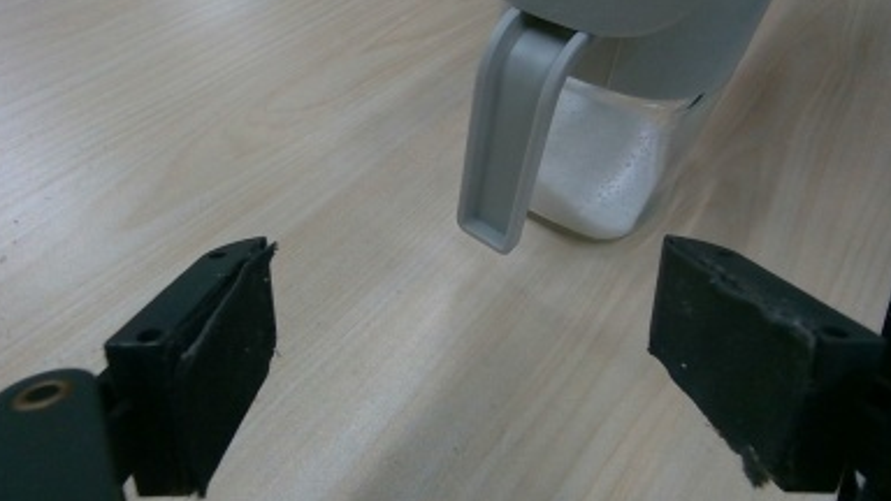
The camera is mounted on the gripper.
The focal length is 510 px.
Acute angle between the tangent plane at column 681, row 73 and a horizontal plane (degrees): 86
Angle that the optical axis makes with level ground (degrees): 52
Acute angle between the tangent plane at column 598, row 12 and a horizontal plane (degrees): 85
